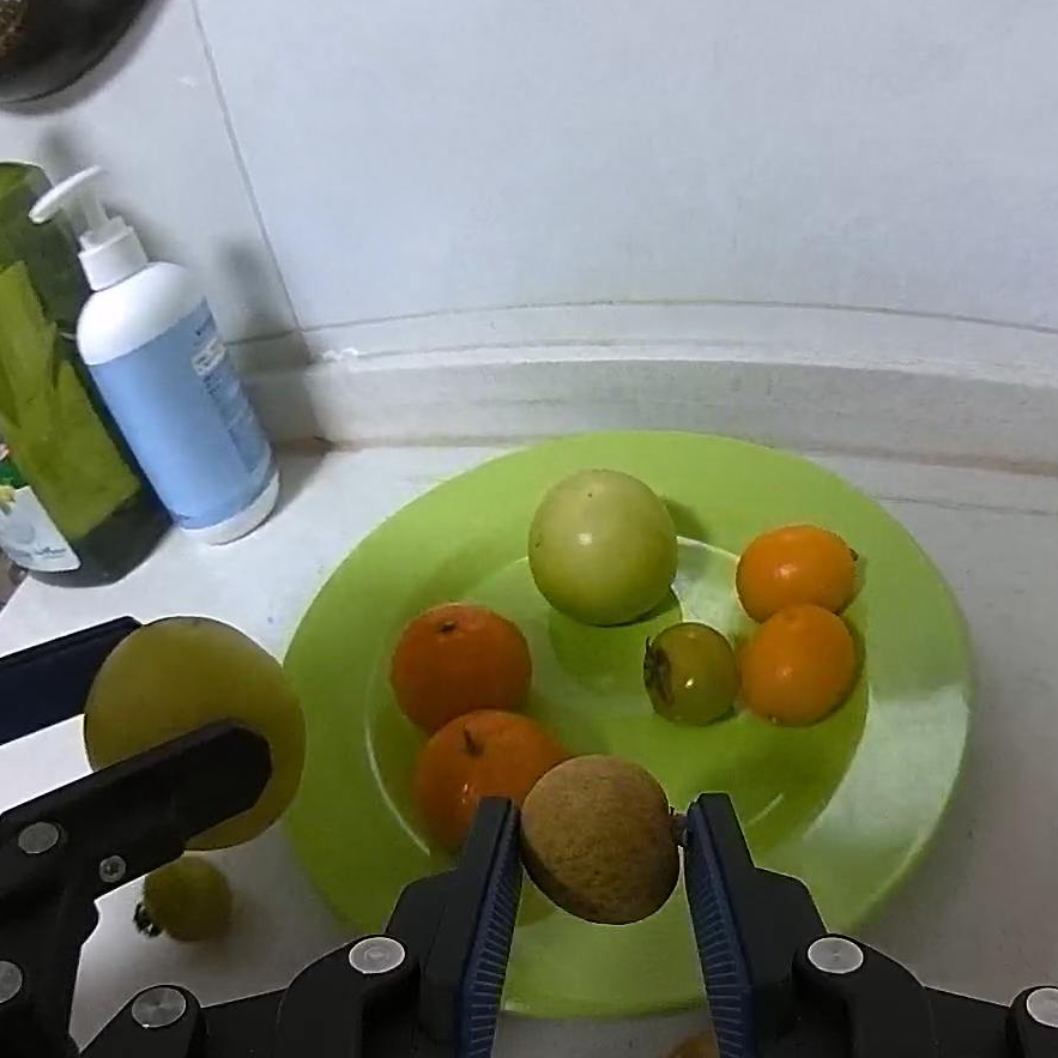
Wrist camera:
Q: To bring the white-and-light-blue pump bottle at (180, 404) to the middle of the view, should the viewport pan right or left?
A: left
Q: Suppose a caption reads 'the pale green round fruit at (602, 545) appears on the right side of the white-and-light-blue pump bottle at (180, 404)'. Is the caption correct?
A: yes
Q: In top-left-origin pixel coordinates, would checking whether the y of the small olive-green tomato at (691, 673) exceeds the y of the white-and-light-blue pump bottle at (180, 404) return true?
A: yes
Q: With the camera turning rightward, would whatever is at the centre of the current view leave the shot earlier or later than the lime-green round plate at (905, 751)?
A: earlier
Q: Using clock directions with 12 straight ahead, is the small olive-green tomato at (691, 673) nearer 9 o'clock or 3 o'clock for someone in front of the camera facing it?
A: 9 o'clock
